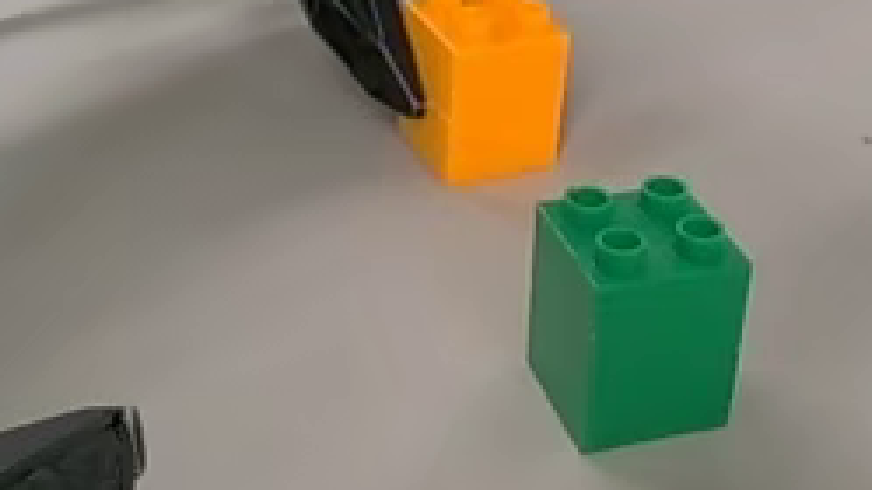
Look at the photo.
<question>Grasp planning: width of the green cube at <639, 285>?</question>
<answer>about 0.042 metres</answer>
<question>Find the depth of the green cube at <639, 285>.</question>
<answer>about 0.243 metres</answer>
